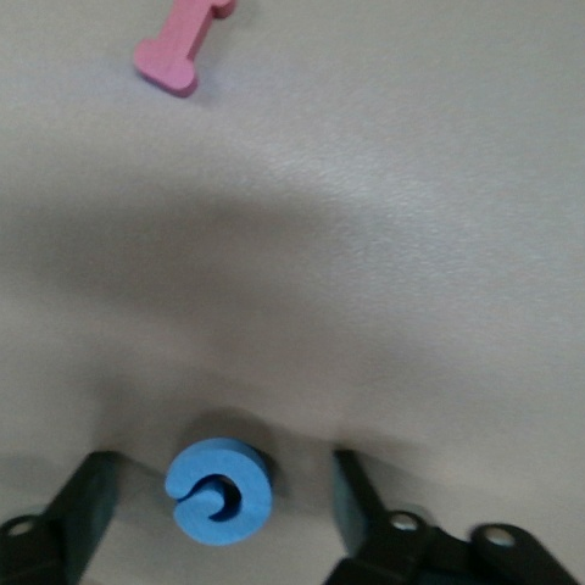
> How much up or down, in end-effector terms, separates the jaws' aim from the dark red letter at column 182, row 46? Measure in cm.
up: 12.8 centimetres
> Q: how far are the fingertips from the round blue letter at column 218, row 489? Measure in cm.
2.6 centimetres
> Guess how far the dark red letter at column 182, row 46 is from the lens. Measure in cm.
12.1 centimetres
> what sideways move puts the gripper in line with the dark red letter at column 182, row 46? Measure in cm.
left: 0.8 centimetres
